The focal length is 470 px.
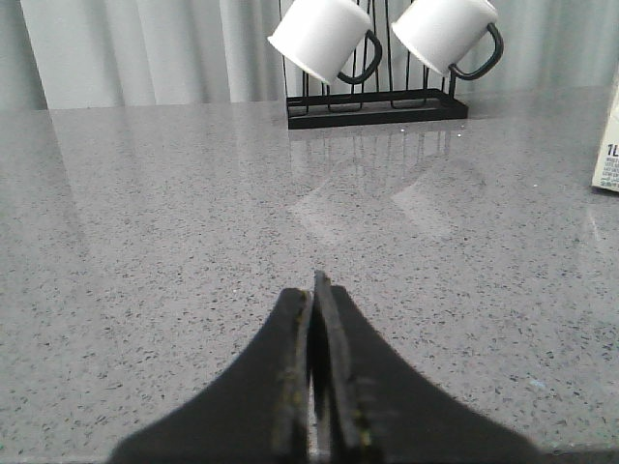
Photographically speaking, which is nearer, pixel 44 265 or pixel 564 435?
pixel 564 435

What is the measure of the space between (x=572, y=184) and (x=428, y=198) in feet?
0.395

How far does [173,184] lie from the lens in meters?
0.436

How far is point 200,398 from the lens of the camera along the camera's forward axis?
69 mm

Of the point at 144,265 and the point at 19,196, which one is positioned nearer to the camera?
the point at 144,265

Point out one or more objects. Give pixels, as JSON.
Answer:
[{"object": "carton", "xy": [609, 145]}]

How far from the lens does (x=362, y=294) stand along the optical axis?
264 mm

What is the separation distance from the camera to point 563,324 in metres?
0.234

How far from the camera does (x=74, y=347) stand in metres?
0.236

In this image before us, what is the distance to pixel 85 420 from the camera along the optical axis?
19.4 centimetres

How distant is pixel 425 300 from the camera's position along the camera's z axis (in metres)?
0.256

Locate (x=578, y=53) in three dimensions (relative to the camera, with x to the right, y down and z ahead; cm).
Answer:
(42.9, -25.1, 76.5)

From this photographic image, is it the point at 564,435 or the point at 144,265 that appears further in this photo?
the point at 144,265

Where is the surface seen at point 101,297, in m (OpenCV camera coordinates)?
(-0.120, 0.050, 0.274)

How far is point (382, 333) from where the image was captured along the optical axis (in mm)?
233

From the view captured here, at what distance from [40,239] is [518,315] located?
0.320m

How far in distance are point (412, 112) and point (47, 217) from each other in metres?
0.414

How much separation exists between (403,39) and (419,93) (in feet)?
0.544
